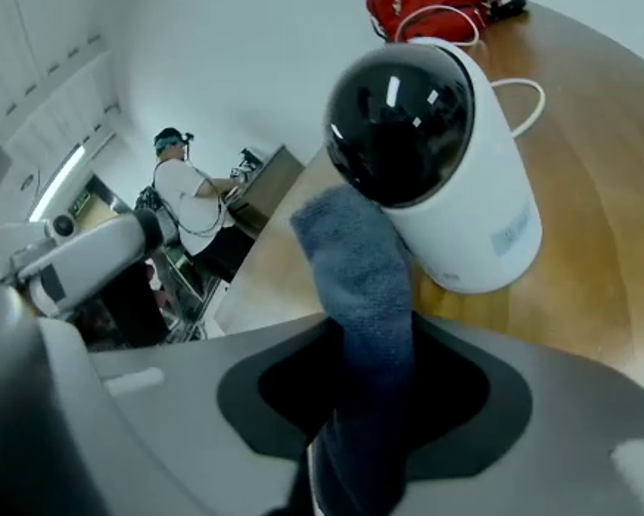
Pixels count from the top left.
1. Which is closer to the camera if you compare the spot at pixel column 335, row 24 and the spot at pixel column 319, row 162?
Going with the spot at pixel column 319, row 162.
2. depth from camera for the spot at pixel column 322, row 177
No need to be exact.
Depth: 39 cm.
3. Is it the spot at pixel column 229, row 62 or the spot at pixel column 298, row 183 that's closer to the camera?
Going with the spot at pixel column 298, row 183.
4. does the spot at pixel column 267, row 121 sit further than 280 cm away from the lens
Yes or no?
No.
